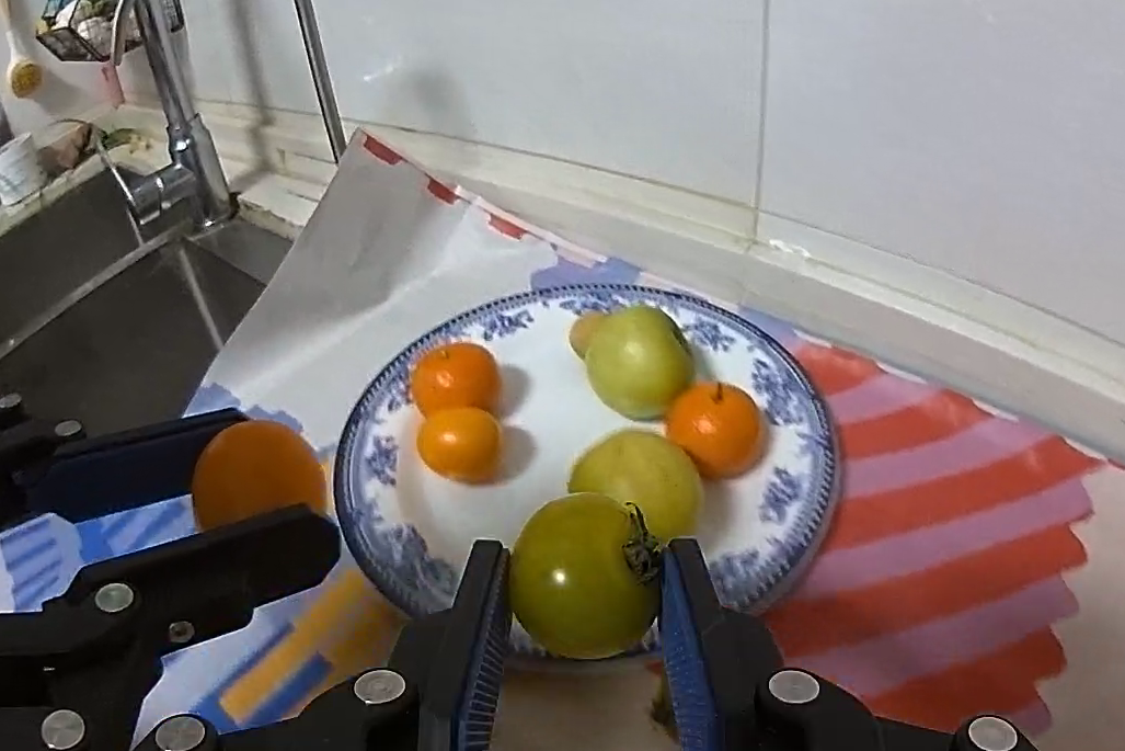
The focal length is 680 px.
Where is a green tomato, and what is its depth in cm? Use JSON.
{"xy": [583, 584], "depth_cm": 10.8}
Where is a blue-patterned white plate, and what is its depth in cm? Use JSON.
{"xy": [412, 525], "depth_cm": 26.5}
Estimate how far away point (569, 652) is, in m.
0.113
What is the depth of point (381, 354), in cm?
37.0
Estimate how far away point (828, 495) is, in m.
0.255
